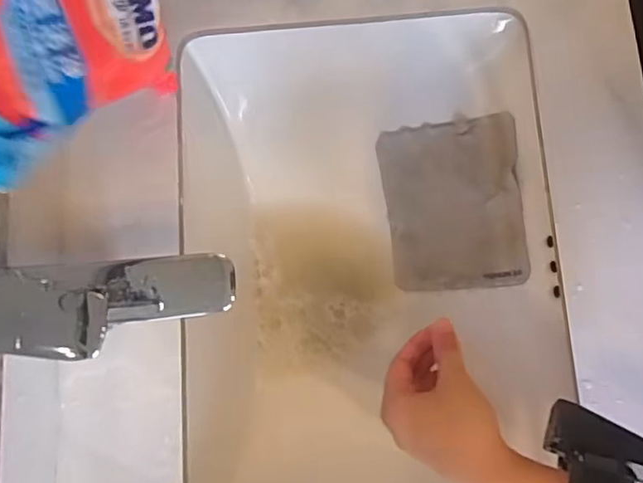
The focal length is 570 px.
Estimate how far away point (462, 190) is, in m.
0.555
